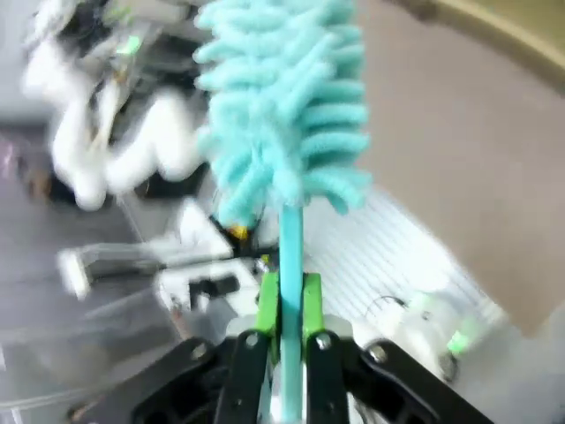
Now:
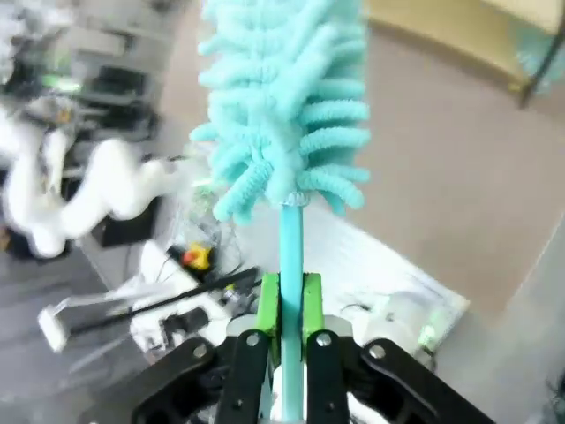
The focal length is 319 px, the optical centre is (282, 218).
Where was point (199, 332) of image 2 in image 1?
[227, 298]
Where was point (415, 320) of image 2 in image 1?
[449, 323]
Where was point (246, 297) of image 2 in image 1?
hidden
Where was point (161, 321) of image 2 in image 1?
[188, 281]
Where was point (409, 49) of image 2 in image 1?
[484, 43]
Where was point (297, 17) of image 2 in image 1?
moved
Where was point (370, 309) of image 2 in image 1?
[406, 304]
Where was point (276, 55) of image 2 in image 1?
moved
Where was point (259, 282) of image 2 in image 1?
hidden
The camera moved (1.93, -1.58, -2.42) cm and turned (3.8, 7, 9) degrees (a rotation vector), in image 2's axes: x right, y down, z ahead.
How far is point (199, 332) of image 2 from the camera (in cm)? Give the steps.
In image 1: (227, 298)
Lens distortion: too large to triangulate
Depth: about 109.3 cm
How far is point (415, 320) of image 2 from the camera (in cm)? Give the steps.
In image 1: (449, 323)
Lens distortion: too large to triangulate
Depth: about 67.0 cm
